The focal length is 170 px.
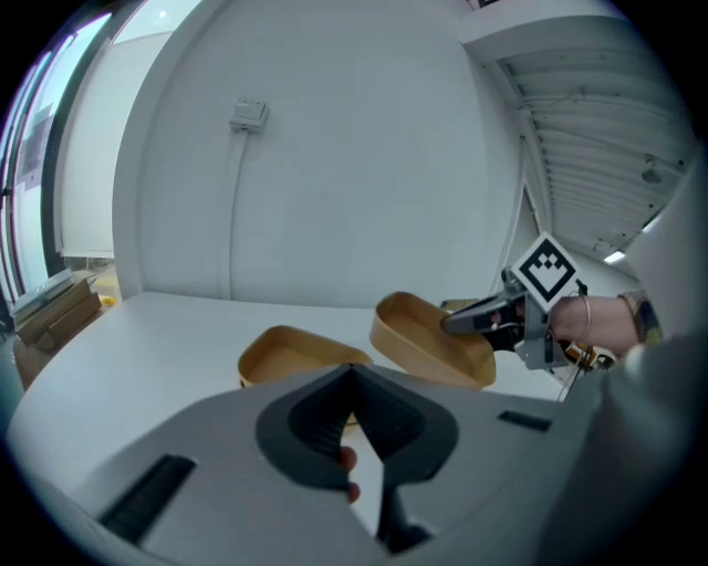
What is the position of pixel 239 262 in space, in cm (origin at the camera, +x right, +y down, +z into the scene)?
(-32.2, -5.8, 42.1)

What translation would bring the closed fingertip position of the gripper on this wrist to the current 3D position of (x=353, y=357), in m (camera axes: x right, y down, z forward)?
(-0.007, 0.061, 0.130)

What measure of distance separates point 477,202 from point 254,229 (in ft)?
3.744

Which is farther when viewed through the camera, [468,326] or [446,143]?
[446,143]

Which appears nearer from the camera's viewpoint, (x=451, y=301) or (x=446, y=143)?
(x=446, y=143)

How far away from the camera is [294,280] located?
509mm

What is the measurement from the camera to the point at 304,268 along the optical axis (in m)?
0.510

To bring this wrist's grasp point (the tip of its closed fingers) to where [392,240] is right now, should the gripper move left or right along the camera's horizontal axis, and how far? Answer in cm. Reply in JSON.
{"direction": "right", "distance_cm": 14.3}

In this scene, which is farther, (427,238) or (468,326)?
(427,238)

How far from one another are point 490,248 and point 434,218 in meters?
0.813

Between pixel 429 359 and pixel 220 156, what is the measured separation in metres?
0.597

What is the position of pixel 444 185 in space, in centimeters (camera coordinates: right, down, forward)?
(41.6, -44.5, 64.0)

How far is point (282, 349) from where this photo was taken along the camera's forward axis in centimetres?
24.6

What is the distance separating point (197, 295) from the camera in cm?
39.0

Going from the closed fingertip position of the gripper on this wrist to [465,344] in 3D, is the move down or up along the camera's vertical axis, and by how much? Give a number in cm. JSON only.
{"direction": "down", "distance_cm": 3.7}

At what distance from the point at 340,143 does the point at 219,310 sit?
575 millimetres

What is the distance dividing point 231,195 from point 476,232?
1.230 m

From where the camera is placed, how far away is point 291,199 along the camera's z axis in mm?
424

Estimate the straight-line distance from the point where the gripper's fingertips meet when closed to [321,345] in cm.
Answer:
15.5

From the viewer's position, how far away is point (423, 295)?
831 millimetres

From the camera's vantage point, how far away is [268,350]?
0.738 ft

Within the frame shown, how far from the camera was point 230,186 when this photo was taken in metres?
0.342

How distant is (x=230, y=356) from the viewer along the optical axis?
0.249 metres

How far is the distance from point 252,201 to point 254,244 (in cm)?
11.9

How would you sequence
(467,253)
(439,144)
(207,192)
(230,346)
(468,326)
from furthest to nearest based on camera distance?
(467,253), (439,144), (207,192), (230,346), (468,326)

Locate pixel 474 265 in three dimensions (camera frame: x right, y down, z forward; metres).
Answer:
(0.845, -0.118, 1.011)

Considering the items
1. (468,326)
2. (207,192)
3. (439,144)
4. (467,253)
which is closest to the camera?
(468,326)
